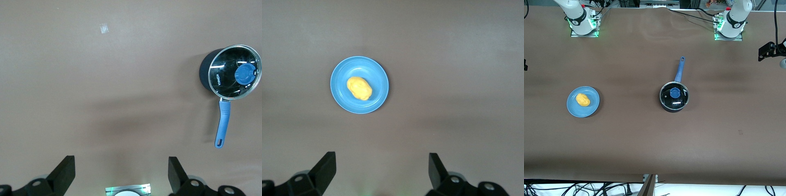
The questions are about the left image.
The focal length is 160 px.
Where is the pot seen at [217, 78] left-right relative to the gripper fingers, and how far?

0.275 m to the right.

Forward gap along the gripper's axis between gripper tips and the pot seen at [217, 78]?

0.340 m.

